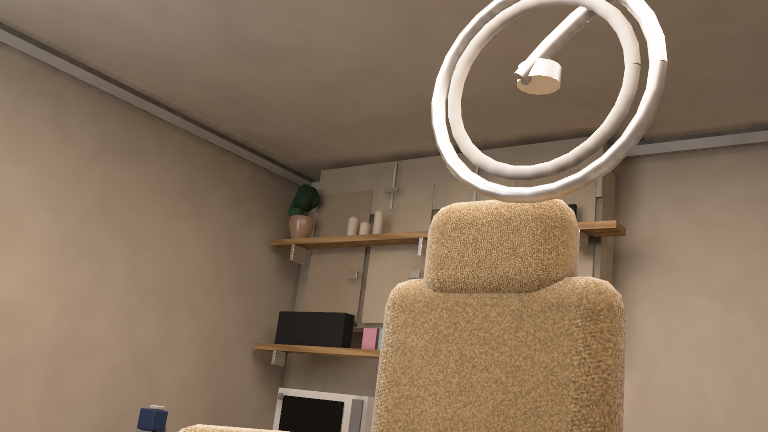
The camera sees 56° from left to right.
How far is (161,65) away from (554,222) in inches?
101.09

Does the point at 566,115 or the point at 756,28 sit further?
the point at 566,115

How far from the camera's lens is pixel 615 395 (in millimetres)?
2002

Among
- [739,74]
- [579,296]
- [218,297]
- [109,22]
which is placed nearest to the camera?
[579,296]

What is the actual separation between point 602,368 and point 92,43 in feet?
9.981

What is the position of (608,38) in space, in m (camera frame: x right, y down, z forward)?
(0.968, -0.765, 3.131)

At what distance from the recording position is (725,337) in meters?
3.593

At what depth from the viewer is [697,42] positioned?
3.079m

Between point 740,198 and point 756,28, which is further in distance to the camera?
point 740,198

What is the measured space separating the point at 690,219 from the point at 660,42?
2289mm

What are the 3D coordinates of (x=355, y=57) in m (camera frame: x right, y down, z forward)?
(-0.140, -0.779, 3.568)

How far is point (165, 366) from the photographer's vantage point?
4335 mm

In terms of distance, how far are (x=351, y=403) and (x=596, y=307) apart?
7.133 feet

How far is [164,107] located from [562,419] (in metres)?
3.295

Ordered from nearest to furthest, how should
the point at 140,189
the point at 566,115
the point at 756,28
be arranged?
the point at 756,28
the point at 566,115
the point at 140,189

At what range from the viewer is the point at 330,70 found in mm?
3736

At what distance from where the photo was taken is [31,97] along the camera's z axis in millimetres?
3758

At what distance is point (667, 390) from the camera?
3.676m

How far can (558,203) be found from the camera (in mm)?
2234

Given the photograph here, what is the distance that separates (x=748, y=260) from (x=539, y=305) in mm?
2035

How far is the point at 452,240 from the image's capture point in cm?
235.2

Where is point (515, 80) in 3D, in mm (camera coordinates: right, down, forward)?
(652, -672, 3604)
